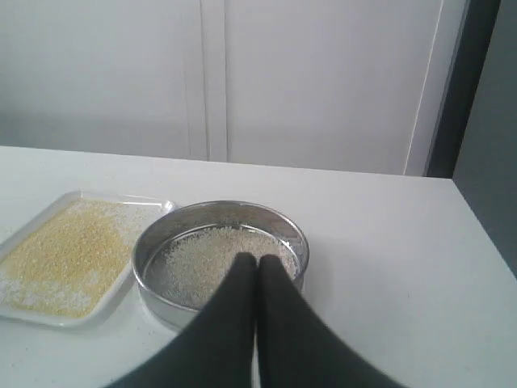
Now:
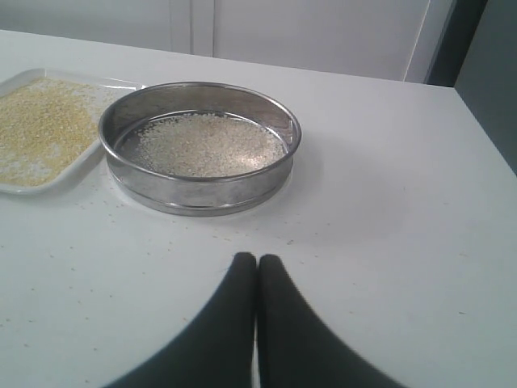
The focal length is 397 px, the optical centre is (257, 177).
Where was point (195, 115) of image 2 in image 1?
[214, 229]
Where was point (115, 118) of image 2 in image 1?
[145, 240]
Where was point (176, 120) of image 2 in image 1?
[197, 236]
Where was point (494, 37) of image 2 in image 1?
[487, 120]
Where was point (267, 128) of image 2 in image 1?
[279, 239]
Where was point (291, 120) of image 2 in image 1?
[300, 238]
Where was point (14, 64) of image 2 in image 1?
[54, 186]
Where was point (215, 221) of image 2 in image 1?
hidden
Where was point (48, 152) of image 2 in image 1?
[88, 279]
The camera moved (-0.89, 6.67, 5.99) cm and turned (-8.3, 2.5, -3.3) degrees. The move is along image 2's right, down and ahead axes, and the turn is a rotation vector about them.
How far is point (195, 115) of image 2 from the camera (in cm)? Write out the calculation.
Same point in image 1: (214, 229)
Lens distortion: small
Corrected for the turn = (214, 229) rotated by (8.3, -2.5, 3.3) degrees = (196, 168)
Shift in y = 168 − 115 = 53 px
Pixels from centre = 168 − 177 = -9 px
Depth = (focal length × move down − pixels from centre × move ahead) / shift = (397 × 6.67 − (-9) × 5.99) / 53 = (2647.99 − (-53.91)) / 53 = 2701.9 / 53 = 51.0 cm
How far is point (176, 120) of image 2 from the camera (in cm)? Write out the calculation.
Same point in image 1: (197, 236)
Lens distortion: small
Corrected for the turn = (197, 236) rotated by (8.3, -2.5, 3.3) degrees = (178, 174)
Shift in y = 174 − 120 = 54 px
Pixels from centre = 174 − 177 = -3 px
Depth = (focal length × move down − pixels from centre × move ahead) / shift = (397 × 6.67 − (-3) × 5.99) / 54 = (2647.99 − (-17.97)) / 54 = 2665.96 / 54 = 49.4 cm
